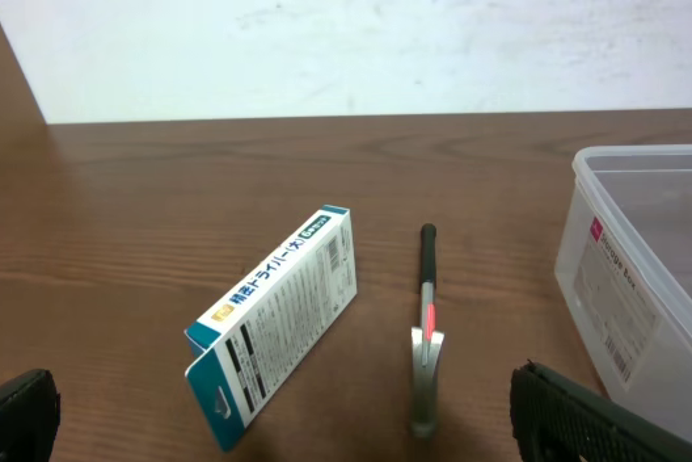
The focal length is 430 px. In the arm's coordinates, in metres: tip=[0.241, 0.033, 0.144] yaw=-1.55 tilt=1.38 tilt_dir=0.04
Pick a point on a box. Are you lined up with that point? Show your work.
Box: pixel (277, 322)
Spot straight below the gripper: below the picture
Error right in the picture ≈ -0.021 m
Error up in the picture ≈ 0.110 m
Picture right, in the arm's axes = (cos(yaw), sin(yaw)) = (cos(-1.55), sin(-1.55)) = (0.021, -1.000)
Picture up, in the arm's axes = (-sin(yaw), cos(yaw)) = (1.000, 0.021)
Move = error right × picture right + error up × picture up = -0.021 × (0.021, -1.000) + 0.110 × (1.000, 0.021) = (0.110, 0.023) m
New position = tip + move = (0.241, 0.033) + (0.110, 0.023) = (0.351, 0.056) m
Length of the move = √(0.110² + 0.023²) = 0.112 m
Lined up (within 0.02 m)? 0.112 ≥ 0.02, so no
